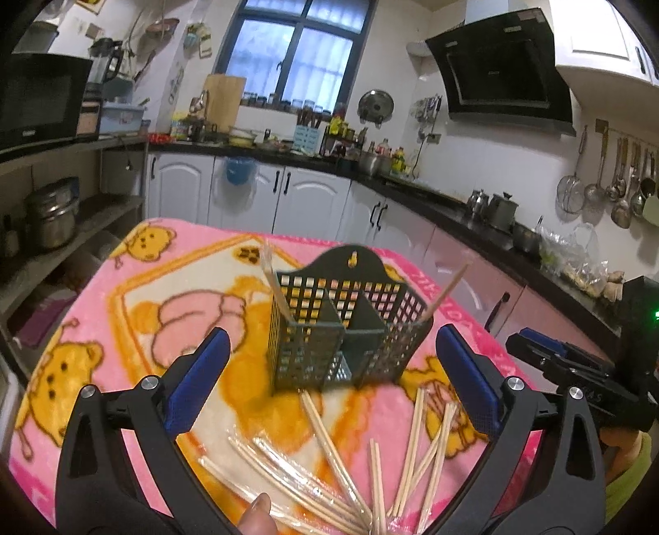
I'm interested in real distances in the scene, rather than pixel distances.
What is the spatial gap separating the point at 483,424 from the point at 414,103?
231.6 cm

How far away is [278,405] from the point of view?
244 millimetres

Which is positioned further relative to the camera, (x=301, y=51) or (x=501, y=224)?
(x=301, y=51)

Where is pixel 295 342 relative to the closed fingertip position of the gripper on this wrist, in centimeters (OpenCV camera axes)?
(-3.2, 4.1, 10.1)

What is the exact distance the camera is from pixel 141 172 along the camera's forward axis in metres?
1.090

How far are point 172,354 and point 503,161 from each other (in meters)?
1.496

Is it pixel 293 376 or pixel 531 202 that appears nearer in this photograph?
pixel 293 376

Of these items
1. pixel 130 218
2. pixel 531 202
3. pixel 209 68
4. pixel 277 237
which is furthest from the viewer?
pixel 209 68

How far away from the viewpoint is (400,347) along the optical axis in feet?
0.918

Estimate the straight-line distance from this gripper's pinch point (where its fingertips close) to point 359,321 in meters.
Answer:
0.182

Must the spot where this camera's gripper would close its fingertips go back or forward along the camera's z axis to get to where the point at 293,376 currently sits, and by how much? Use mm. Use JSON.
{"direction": "forward", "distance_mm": 126}

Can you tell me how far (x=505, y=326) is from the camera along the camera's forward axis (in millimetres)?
491

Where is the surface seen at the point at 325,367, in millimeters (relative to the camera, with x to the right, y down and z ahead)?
(-4, 116, 262)

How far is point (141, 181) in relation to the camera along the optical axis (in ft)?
3.661

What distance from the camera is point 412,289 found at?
31.4 cm

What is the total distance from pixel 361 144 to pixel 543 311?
69.55 inches

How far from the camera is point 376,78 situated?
1679 millimetres

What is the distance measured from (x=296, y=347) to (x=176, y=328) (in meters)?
0.189

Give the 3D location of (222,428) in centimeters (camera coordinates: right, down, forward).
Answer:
(-10.7, 16.6, 19.7)

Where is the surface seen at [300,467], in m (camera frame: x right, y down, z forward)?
(-0.027, 0.195, 0.182)

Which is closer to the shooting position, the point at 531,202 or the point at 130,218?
the point at 531,202

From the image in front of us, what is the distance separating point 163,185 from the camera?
1.194 metres

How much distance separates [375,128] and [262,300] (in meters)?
1.925

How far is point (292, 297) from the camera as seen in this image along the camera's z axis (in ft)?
0.955

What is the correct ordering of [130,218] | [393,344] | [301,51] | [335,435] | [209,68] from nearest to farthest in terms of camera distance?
[335,435] → [393,344] → [130,218] → [209,68] → [301,51]

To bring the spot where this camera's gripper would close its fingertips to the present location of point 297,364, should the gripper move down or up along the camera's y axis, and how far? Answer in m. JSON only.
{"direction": "down", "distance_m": 0.071}

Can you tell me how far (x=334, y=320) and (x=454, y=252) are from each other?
1.918ft
